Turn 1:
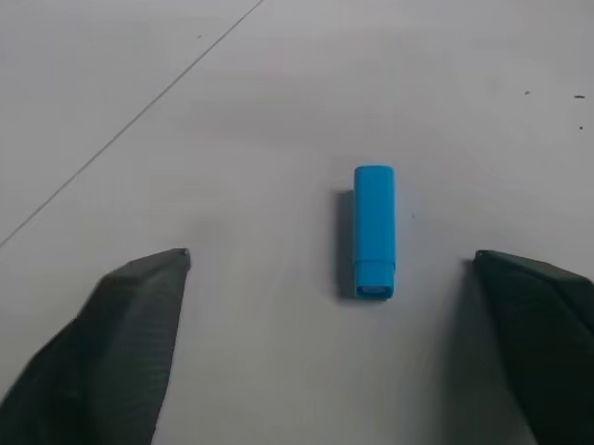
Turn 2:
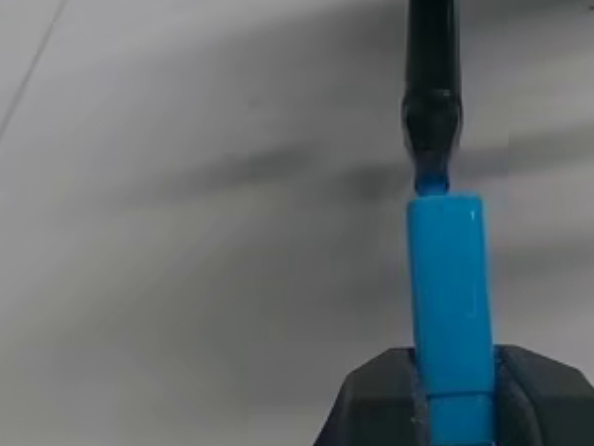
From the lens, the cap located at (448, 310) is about 3.9 in away.
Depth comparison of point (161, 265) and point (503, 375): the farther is point (161, 265).
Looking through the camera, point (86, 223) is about 10.2 in away.
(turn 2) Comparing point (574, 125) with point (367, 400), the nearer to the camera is point (367, 400).
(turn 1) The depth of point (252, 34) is 7.0 in.
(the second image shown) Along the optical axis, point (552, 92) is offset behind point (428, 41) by 3.8 in.
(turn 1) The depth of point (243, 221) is 4.9 in.
